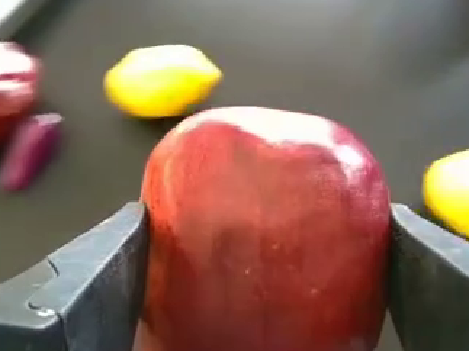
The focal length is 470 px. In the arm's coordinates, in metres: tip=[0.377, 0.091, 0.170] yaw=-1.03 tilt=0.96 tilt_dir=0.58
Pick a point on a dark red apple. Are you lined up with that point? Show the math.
Dark red apple: pixel (267, 240)
Going straight down, the gripper lands at: (258, 232)
Error right in the image ≈ 0.001 m
Error up in the image ≈ -0.010 m
Image right, in the arm's axes = (cos(yaw), sin(yaw)) = (cos(-1.03), sin(-1.03)) = (0.515, -0.857)
Image up, in the arm's axes = (-sin(yaw), cos(yaw)) = (0.857, 0.515)
Move = error right × image right + error up × image up = 0.001 × (0.515, -0.857) + (-0.010) × (0.857, 0.515) = (-0.008, -0.006) m
New position = tip + move = (0.377, 0.091) + (-0.008, -0.006) = (0.369, 0.085) m
Length of the move = √((-0.008)² + (-0.006)²) = 0.010 m
Lined up (within 0.02 m)? 0.010 < 0.02, so yes
